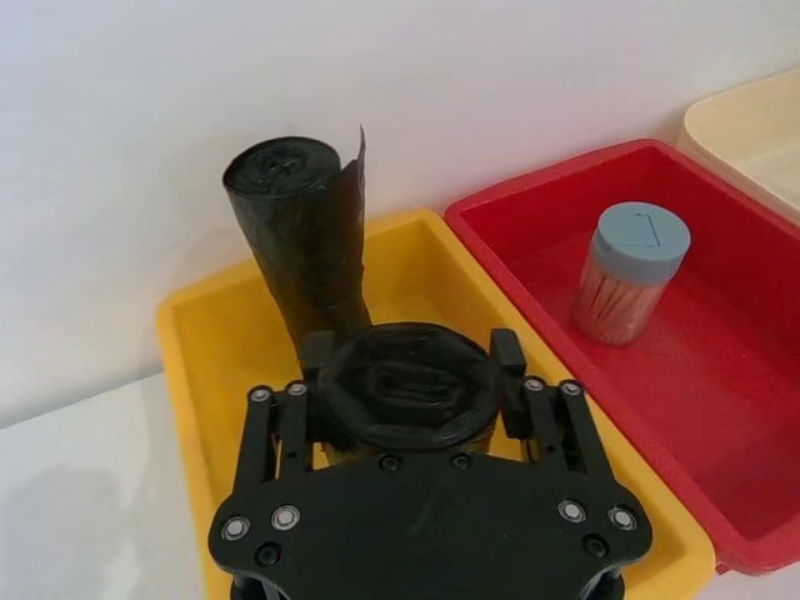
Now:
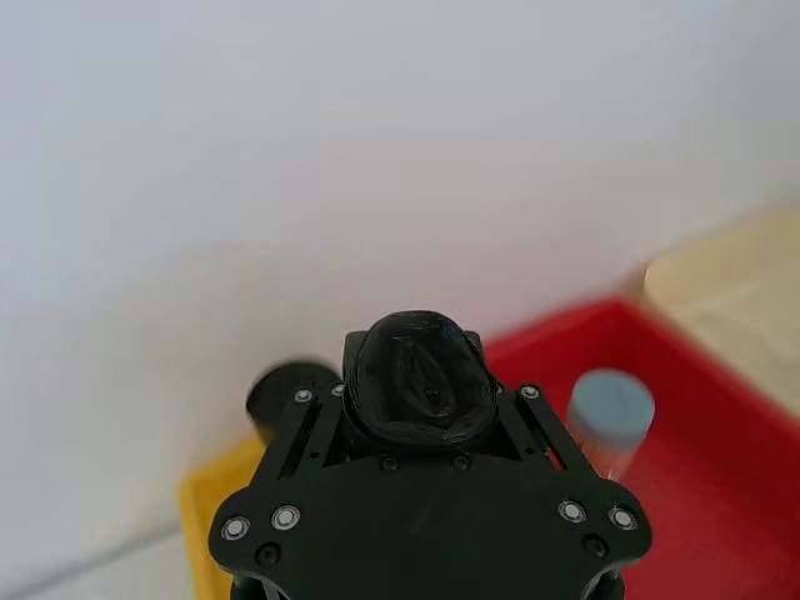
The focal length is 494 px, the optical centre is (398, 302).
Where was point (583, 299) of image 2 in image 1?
[612, 139]
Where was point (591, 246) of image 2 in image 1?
[629, 69]
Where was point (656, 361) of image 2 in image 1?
[690, 208]
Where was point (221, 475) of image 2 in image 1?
[204, 300]
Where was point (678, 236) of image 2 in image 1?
[728, 72]
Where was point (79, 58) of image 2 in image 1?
out of view
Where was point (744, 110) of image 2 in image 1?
out of view
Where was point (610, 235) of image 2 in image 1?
[652, 57]
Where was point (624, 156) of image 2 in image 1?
out of view
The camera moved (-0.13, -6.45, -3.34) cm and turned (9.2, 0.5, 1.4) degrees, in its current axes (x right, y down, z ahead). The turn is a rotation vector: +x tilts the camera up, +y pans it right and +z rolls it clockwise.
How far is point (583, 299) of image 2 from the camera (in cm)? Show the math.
In image 1: (612, 139)
Lens distortion: small
With the camera's turn undone = (612, 139) rotated by (-9.2, -0.5, -1.4) degrees = (596, 219)
Disparity in y = 219 - 299 = -80 px
Pixels from centre = 219 - 302 = -83 px
Depth = (focal length * move down - pixels from centre * move ahead) / disparity = (494 * (-6.45) - (-83) * (-3.34)) / (-80) = (-3186.3 - 277.22) / (-80) = -3463.52 / (-80) = 43.3 cm
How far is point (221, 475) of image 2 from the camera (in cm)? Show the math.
In image 1: (204, 300)
Lens distortion: small
With the camera's turn undone = (204, 300) rotated by (-9.2, -0.5, -1.4) degrees = (197, 385)
Disparity in y = 385 - 475 = -90 px
Pixels from centre = 385 - 302 = 83 px
Depth = (focal length * move down - pixels from centre * move ahead) / disparity = (494 * (-6.45) - 83 * (-3.34)) / (-90) = (-3186.3 - (-277.22)) / (-90) = -2909.08 / (-90) = 32.3 cm
